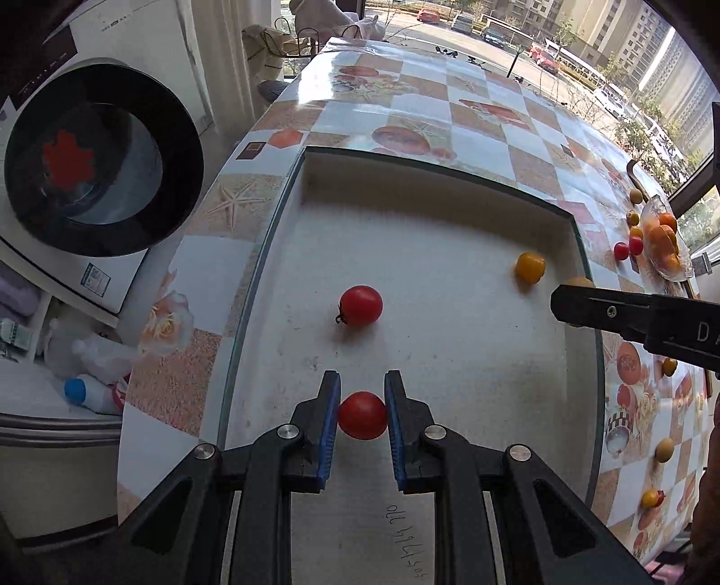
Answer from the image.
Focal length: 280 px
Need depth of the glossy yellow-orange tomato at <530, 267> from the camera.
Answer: 0.162 m.
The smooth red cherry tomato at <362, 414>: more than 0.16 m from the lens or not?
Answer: No.
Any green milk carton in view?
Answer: No.
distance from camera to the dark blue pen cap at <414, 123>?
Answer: No dark blue pen cap visible.
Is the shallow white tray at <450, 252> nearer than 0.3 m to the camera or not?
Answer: Yes.
